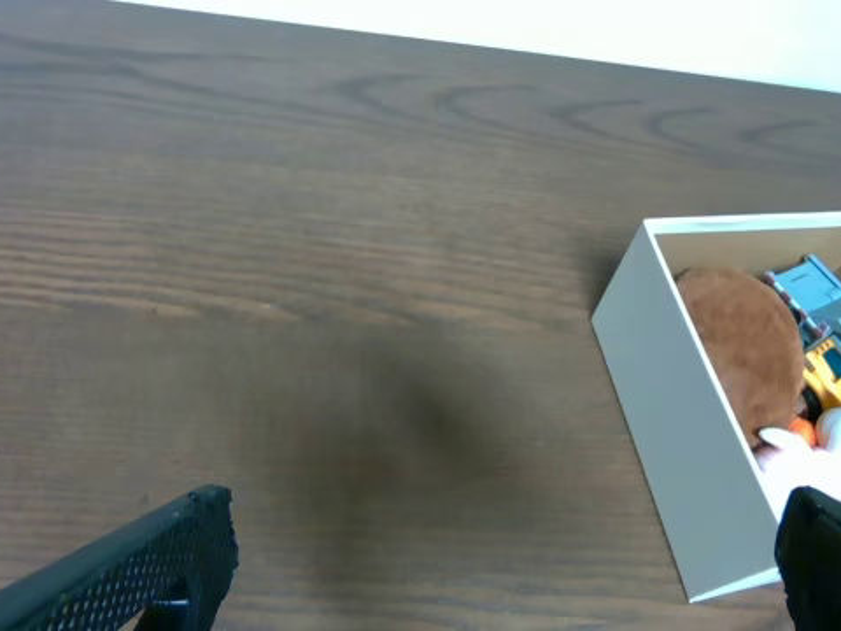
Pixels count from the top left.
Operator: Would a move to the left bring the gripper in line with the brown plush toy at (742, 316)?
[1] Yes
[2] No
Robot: 2
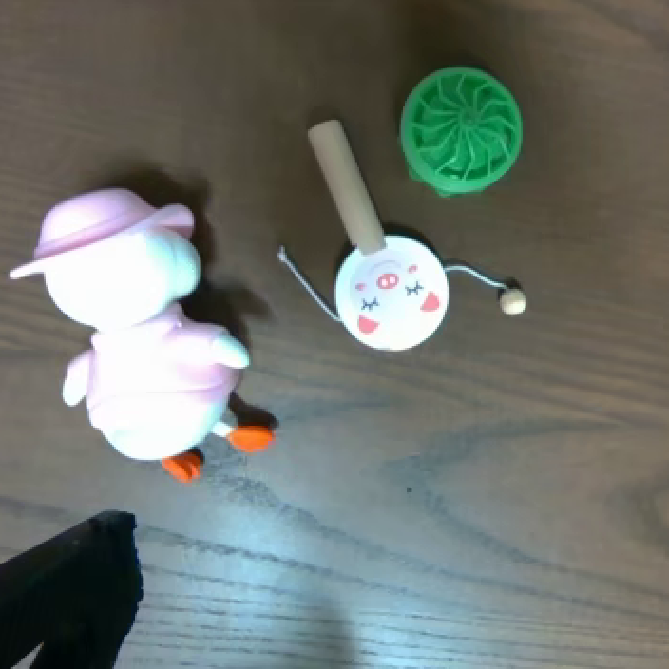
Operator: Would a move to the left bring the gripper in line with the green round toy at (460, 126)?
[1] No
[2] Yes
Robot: 1
